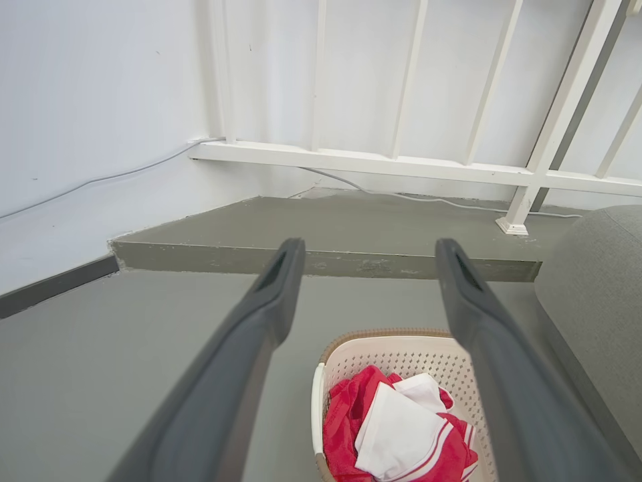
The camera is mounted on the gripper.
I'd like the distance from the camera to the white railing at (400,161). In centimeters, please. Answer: 78.7
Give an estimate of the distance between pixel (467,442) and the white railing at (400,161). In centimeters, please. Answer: 59.5
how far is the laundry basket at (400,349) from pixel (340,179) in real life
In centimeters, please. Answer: 64.5
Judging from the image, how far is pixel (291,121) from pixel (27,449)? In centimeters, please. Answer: 84.8
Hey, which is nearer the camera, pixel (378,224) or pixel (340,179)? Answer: pixel (378,224)
